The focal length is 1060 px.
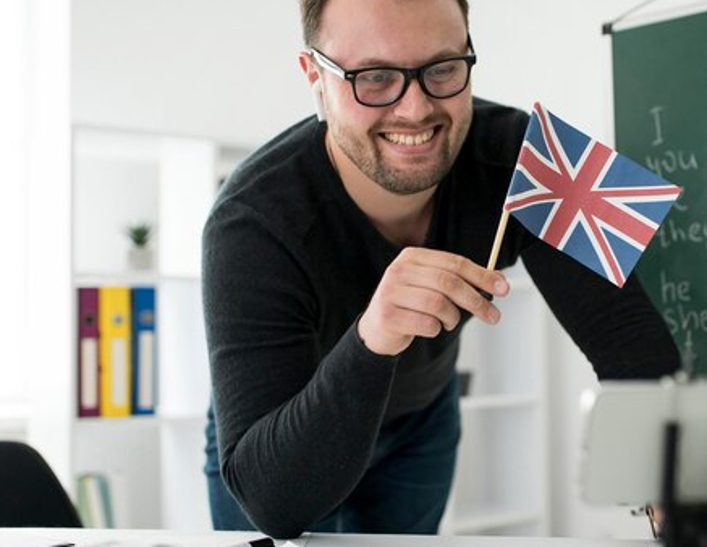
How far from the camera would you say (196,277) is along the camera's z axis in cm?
323

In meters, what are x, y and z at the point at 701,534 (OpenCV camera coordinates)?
(0.26, 0.19, 0.77)

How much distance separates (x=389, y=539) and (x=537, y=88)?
294cm

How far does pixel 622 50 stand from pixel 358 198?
1321 millimetres

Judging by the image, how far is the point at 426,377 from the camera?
1.92 meters

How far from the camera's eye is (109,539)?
4.71ft

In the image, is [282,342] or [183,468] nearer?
[282,342]

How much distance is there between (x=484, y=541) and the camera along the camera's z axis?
1401 millimetres

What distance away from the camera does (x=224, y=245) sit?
157 centimetres

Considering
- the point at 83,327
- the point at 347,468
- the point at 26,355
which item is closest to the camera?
the point at 347,468

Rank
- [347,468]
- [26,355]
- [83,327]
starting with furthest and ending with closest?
[26,355] → [83,327] → [347,468]

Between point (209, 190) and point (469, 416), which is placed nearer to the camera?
point (209, 190)

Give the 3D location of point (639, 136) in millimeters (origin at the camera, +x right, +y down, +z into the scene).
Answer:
(740, -353, 2715)

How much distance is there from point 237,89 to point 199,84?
0.15m

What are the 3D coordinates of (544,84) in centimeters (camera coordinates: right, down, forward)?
(74, -73, 407)

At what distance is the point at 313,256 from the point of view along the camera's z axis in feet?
5.29

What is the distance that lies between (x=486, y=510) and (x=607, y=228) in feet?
8.52

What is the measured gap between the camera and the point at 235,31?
3.90 metres

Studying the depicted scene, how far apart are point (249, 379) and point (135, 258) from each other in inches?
77.0

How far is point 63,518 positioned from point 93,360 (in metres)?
1.20

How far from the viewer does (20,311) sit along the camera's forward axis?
3.66 metres

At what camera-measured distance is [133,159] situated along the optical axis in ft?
11.8
